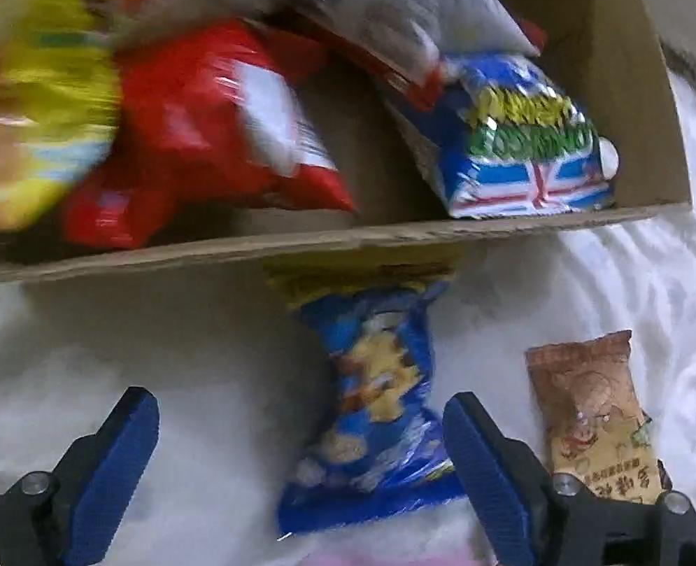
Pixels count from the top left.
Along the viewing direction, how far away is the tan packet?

16.4 cm.

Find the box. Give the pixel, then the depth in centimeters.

(640, 113), 15.5 cm

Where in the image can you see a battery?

I'd need a view that shows the battery, and this one doesn't.

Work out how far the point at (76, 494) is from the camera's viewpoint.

6.1 cm.

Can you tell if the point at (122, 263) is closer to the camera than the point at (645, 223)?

Yes.

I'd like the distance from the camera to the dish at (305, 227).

I'd need a view that shows the dish, and this one doesn't.

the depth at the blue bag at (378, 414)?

13.1 cm.

